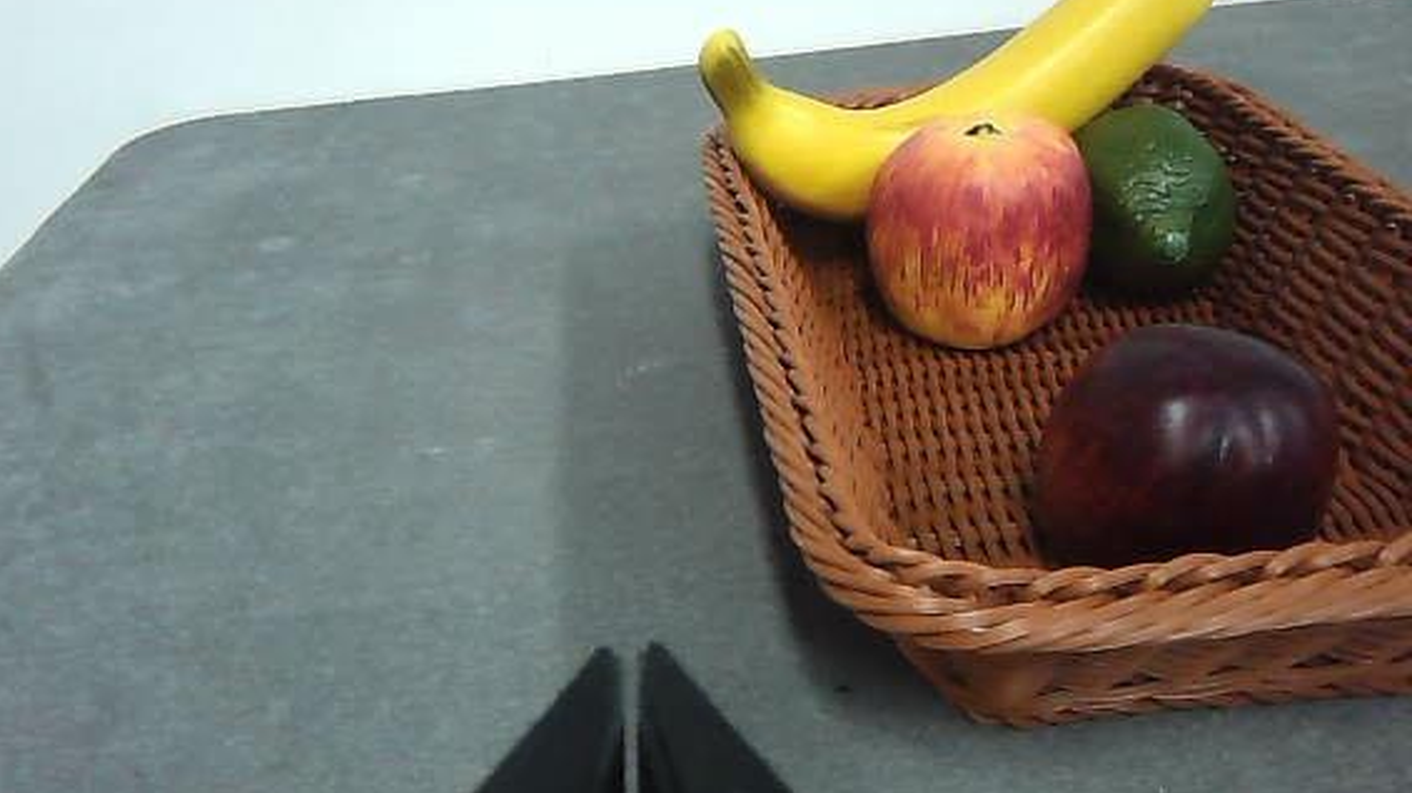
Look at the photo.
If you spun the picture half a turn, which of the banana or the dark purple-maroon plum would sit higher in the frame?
the dark purple-maroon plum
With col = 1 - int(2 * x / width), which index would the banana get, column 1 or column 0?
column 0
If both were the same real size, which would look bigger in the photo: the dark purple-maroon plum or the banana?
the dark purple-maroon plum
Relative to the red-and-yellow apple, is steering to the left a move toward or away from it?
away from
